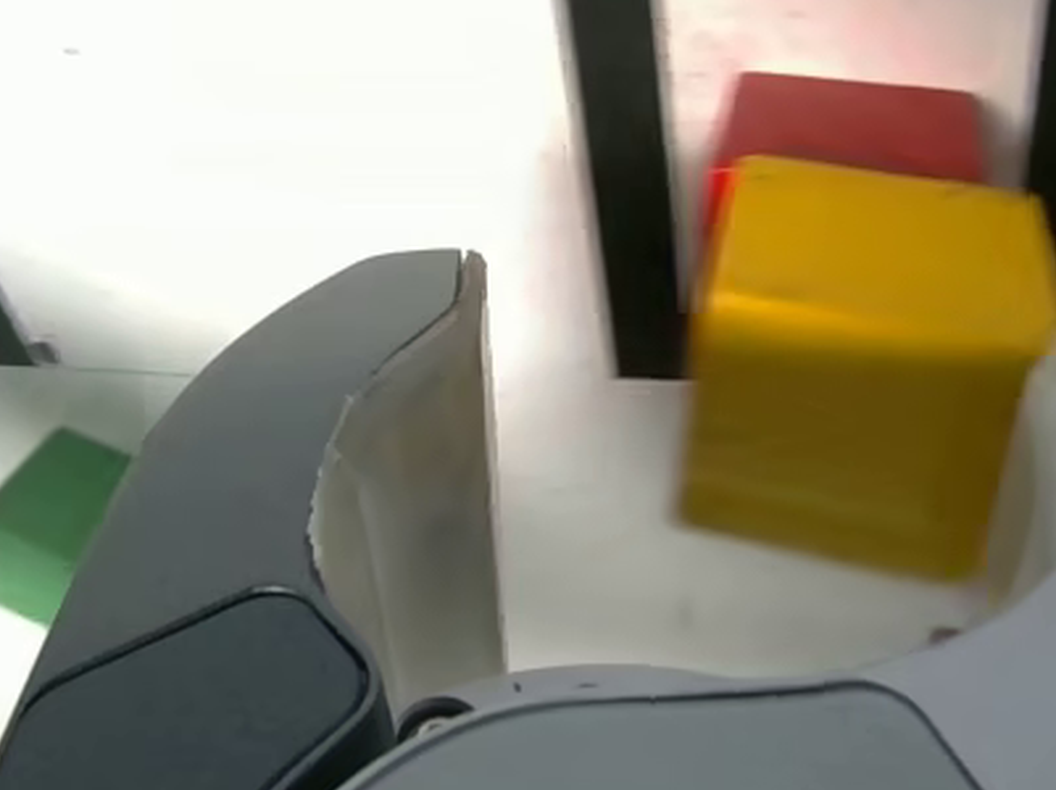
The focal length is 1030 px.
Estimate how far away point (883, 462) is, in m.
0.124
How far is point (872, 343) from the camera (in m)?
0.116
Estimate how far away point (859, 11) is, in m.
0.173
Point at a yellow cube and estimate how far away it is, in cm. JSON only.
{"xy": [883, 309], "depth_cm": 11.7}
